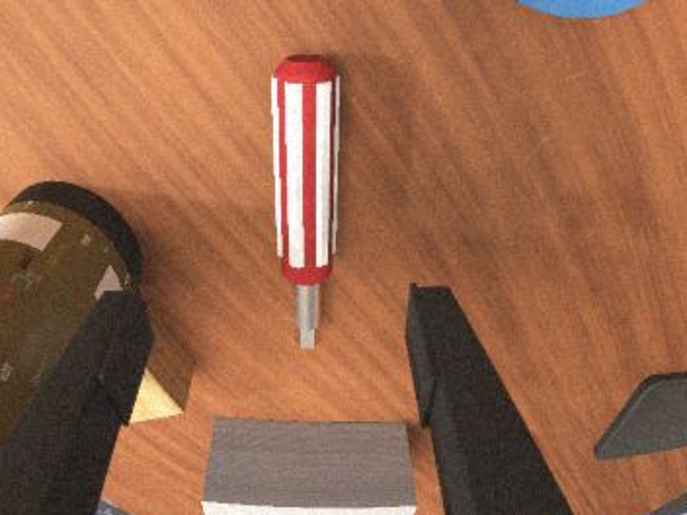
[INFO] the block at (309, 480) depth: 19.2 cm
[INFO] the screwdriver at (305, 182) depth: 14.6 cm
[INFO] point (203, 168) depth: 16.3 cm
[INFO] point (590, 498) depth: 27.9 cm
[INFO] point (590, 498) left/right of gripper: right
